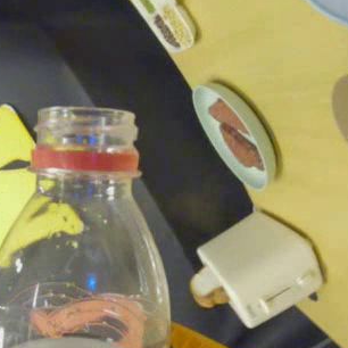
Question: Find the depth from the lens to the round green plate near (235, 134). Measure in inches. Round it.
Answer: Around 21 inches.

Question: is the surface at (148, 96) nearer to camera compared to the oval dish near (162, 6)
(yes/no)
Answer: No

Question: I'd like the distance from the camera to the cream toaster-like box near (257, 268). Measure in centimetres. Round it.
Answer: The camera is 52 centimetres from the cream toaster-like box near (257, 268).

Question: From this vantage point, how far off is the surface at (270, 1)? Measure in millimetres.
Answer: Depth: 264 millimetres.

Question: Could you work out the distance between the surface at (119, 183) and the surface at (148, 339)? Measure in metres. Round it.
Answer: Around 0.05 metres.

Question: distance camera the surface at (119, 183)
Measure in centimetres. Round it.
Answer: It's 10 centimetres away.

